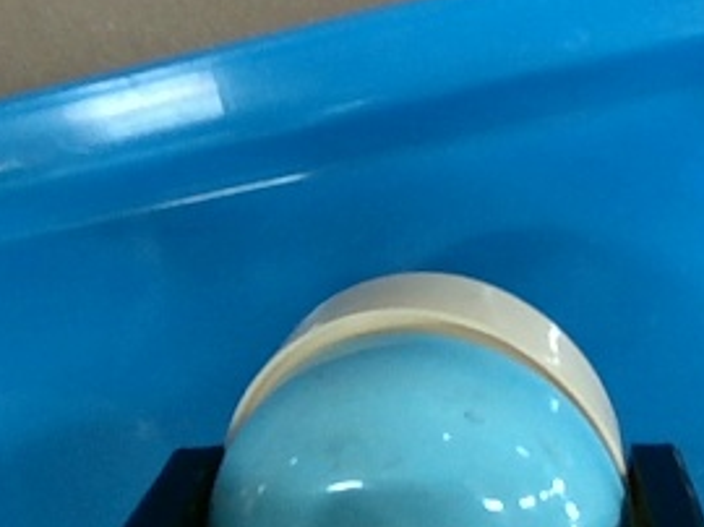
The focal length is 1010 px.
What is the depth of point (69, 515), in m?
0.20
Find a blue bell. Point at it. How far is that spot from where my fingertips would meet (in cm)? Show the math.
Where the fingertips would meet: pixel (424, 486), depth ≈ 16.4 cm
Blue bell: pixel (421, 520), depth ≈ 12.1 cm
Ahead = object depth − fingertip depth = 12.1 − 16.4 = -4.3 cm
Right of the fingertips ≈ 0.2 cm
Down from the fingertips ≈ -1.2 cm
Total distance = √(ahead² + right² + down²) = √((-4.3)² + 0.2² + (-1.2)²) = 4.5 cm
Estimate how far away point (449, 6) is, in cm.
14.3
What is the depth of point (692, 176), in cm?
17.2
